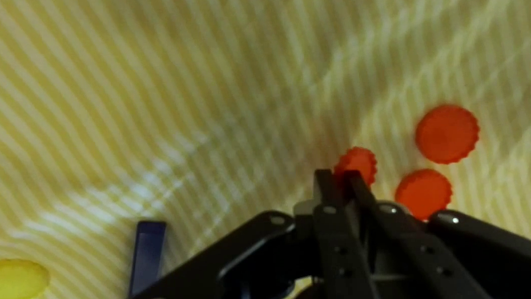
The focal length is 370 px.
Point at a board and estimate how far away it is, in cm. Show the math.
Pixel: (148, 252)
Opposite edges: (133, 258), (161, 262)
Span in the image = √((161 - 133)² + (262 - 258)²) = 28 px
Physical span ≈ 1.5 cm
Depth = focal length × physical span / span in the image = 370 × 1.5 / 28 = 19.8 cm
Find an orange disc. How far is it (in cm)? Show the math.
Pixel: (359, 160)
Opposite edges: (339, 160), (377, 170)
Span in the image = √((377 - 339)² + (170 - 160)²) = 39 px
Physical span ≈ 1.8 cm
Depth = focal length × physical span / span in the image = 370 × 1.8 / 39 = 17.1 cm
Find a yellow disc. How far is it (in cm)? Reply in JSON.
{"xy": [10, 282], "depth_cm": 18.6}
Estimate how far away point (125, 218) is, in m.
0.189
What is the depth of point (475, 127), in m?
0.195
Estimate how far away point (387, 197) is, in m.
0.212
